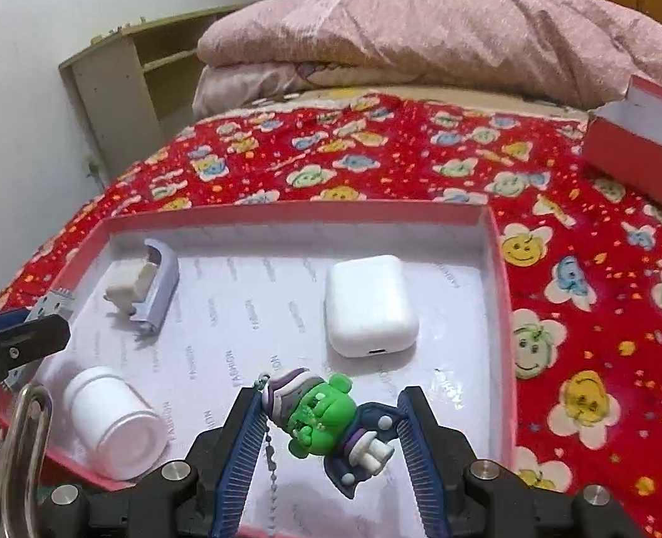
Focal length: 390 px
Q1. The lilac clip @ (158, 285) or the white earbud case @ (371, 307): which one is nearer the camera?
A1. white earbud case

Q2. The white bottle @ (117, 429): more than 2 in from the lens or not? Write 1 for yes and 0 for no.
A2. 1

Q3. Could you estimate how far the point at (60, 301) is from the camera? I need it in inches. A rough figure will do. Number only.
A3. 7

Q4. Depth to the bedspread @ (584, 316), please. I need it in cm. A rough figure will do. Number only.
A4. 17

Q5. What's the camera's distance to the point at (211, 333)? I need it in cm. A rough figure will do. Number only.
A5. 21

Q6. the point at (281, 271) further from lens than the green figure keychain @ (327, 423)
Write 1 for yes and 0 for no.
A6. 1

